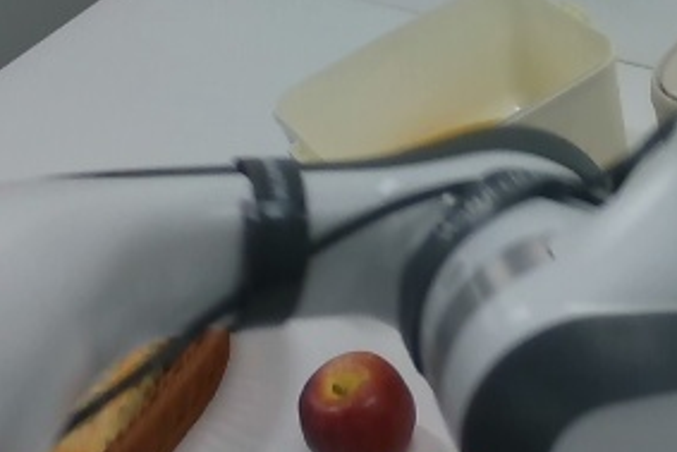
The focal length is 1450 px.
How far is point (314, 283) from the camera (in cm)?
56.1
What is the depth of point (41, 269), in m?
0.445
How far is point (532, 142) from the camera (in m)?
0.593
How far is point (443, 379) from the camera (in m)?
0.502
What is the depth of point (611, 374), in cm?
46.7
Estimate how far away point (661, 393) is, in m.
0.467
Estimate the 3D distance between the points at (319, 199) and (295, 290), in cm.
3.7
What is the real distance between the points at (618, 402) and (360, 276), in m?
0.143
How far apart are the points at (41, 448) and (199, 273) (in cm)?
9.8
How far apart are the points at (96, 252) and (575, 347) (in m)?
0.161
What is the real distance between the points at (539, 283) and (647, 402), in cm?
5.4
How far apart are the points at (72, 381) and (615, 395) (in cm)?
17.3
